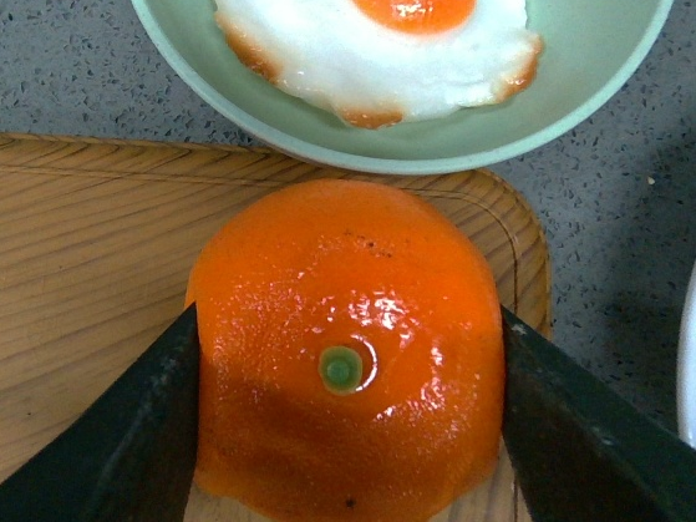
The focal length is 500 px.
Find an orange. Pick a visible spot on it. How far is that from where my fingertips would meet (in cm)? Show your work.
Where the fingertips would meet: at (347, 320), depth ≈ 10.2 cm
Orange: at (351, 332), depth ≈ 8.1 cm
Ahead = object depth − fingertip depth = 8.1 − 10.2 = -2.1 cm
Right of the fingertips ≈ -0.1 cm
Down from the fingertips ≈ -0.2 cm
Distance = √(ahead² + right² + down²) = √((-2.1)² + (-0.1)² + (-0.2)²) = 2.1 cm
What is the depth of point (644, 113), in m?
0.166
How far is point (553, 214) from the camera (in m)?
0.158
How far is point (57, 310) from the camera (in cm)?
14.0
